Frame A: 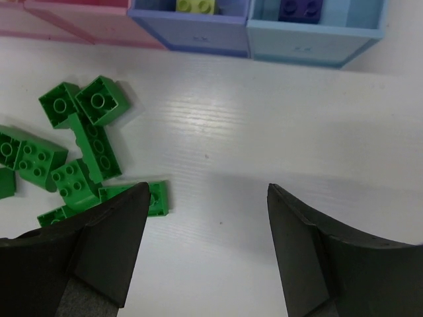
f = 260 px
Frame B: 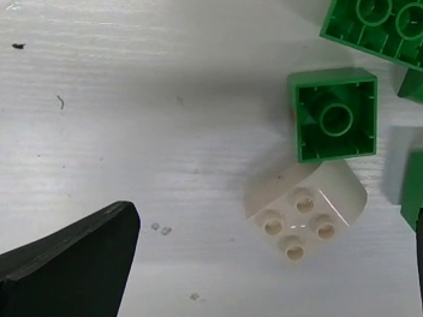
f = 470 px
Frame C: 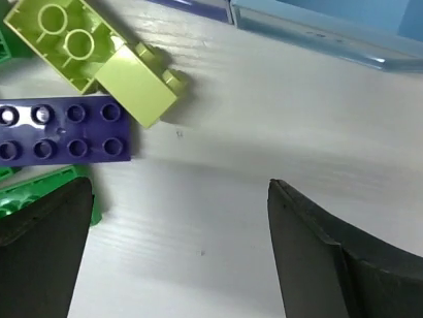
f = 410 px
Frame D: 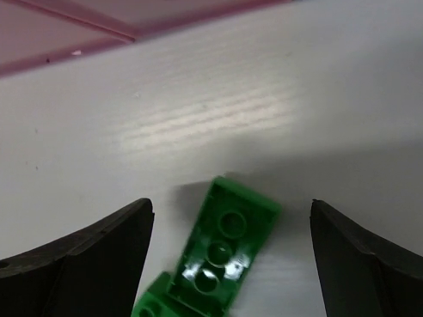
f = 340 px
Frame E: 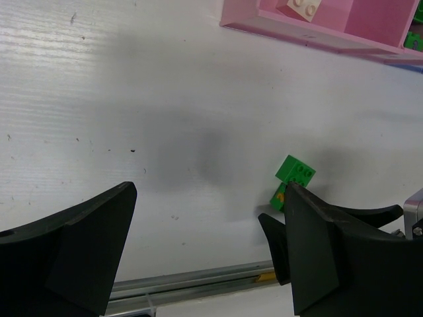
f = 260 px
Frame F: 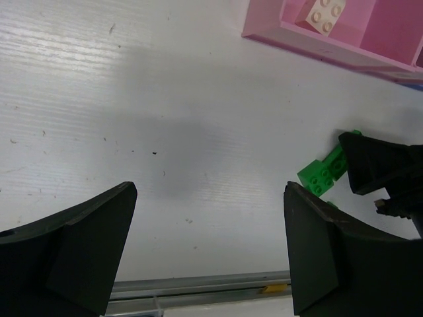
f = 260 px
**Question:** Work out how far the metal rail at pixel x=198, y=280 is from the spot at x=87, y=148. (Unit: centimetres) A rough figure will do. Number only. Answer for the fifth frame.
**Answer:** 23

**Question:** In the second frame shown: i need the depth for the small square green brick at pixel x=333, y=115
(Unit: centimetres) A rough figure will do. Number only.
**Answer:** 18

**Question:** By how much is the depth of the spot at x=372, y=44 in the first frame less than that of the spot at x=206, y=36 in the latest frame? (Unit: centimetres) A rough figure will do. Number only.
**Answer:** 10

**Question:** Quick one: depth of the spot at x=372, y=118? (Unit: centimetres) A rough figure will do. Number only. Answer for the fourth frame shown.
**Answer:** 13

